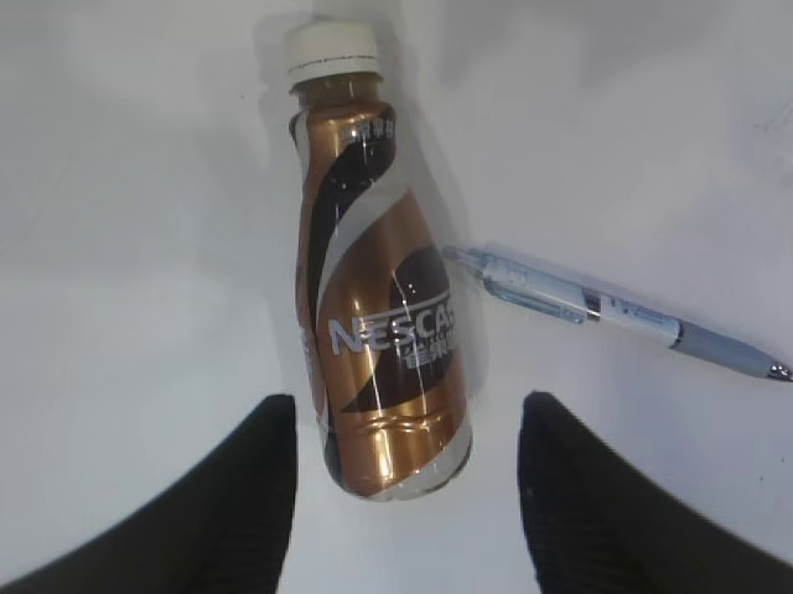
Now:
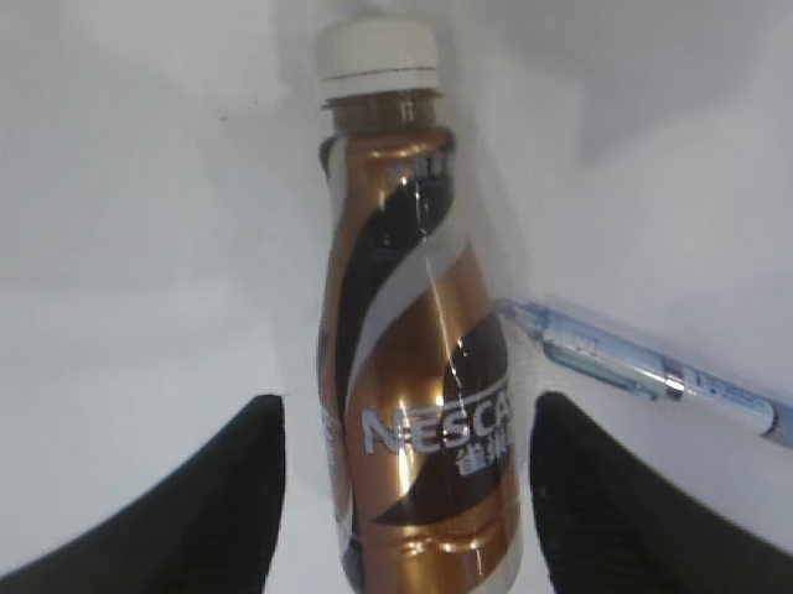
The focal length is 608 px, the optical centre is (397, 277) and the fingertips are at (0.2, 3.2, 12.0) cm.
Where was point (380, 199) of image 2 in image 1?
[335, 155]
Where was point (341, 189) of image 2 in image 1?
[306, 152]
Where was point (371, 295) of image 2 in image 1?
[331, 229]
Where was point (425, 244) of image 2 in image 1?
[373, 188]
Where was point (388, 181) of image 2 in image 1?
[341, 141]
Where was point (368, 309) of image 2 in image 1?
[330, 240]
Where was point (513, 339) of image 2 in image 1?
[460, 280]
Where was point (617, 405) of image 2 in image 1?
[549, 331]
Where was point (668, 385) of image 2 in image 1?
[587, 309]
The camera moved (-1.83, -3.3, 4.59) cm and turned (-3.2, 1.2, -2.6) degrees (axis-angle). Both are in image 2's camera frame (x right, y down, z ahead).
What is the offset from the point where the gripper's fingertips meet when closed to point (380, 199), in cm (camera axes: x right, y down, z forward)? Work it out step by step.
Same point in image 1: (335, 155)
Lens distortion: small
Corrected for the turn = (335, 155) rotated by (3.2, -1.2, 2.6) degrees = (328, 116)
Disparity in y = 116 - 199 = -83 px
Pixels from centre = 116 - 277 = -161 px
Depth = (focal length · move down - pixels from centre · move ahead) / disparity = (608 · (-3.3) - (-161) · 4.59) / (-83) = (-2006.4 - (-738.99)) / (-83) = -1267.41 / (-83) = 15.3 cm
Right of the camera = (x - centre x) · depth / focal length = (380 - 397) · 15.3 / 608 = -0.4 cm
Down from the camera = (y - centre y) · depth / focal length = (199 - 277) · 15.3 / 608 = -2.0 cm
Offset = (right, down, depth) - fingertips = (-0.4, -2.0, 15.3) - (0.2, 3.2, 12.0) = (-0.6, -5.2, 3.3) cm
Would closing now pinch that exact spot? no
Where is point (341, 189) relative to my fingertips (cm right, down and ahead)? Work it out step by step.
Same point in image 1: (306, 152)
Lens distortion: small
Corrected for the turn = (306, 152) rotated by (3.2, -1.2, 2.6) degrees = (298, 111)
Disparity in y = 111 - 189 = -78 px
Pixels from centre = 111 - 277 = -166 px
Depth = (focal length · move down - pixels from centre · move ahead) / disparity = (608 · (-3.3) - (-166) · 4.59) / (-78) = (-2006.4 - (-761.94)) / (-78) = -1244.46 / (-78) = 16.0 cm
Right of the camera = (x - centre x) · depth / focal length = (341 - 397) · 16.0 / 608 = -1.5 cm
Down from the camera = (y - centre y) · depth / focal length = (189 - 277) · 16.0 / 608 = -2.3 cm
Offset = (right, down, depth) - fingertips = (-1.5, -2.3, 16.0) - (0.2, 3.2, 12.0) = (-1.7, -5.5, 4.0) cm
Would closing now pinch that exact spot? no
